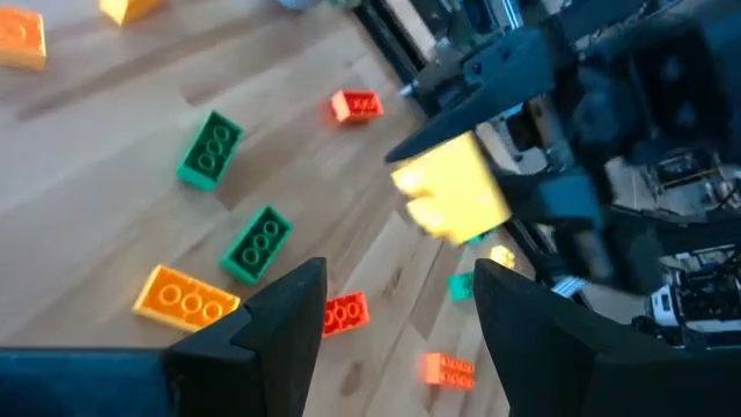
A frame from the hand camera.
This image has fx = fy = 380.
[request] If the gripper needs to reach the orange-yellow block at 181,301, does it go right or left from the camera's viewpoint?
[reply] left
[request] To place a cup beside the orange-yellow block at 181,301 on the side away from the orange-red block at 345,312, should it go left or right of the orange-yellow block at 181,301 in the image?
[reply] left
